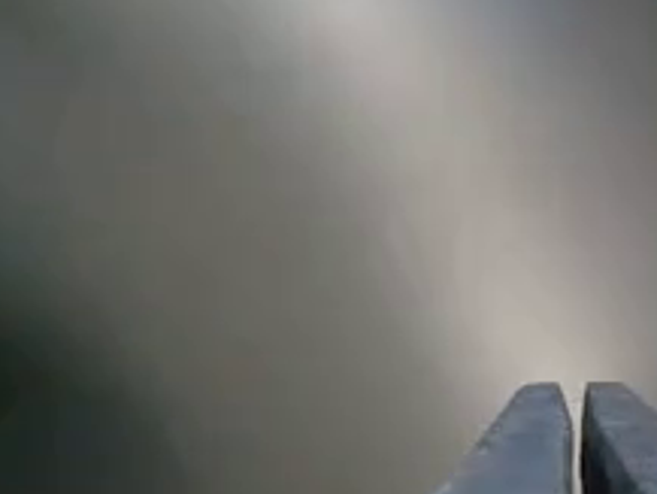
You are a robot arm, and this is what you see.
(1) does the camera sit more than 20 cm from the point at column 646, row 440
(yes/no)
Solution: No.
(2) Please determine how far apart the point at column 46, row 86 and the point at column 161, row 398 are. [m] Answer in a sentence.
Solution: The distance from the point at column 46, row 86 to the point at column 161, row 398 is 0.168 m.
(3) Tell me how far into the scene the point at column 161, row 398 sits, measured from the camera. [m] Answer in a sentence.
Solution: The z-distance from the camera to the point at column 161, row 398 is 0.452 m.
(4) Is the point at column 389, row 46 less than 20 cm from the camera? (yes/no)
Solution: No.
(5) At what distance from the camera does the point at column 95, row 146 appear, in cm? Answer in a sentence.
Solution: From the viewpoint of this photo, the point at column 95, row 146 is 49.2 cm away.
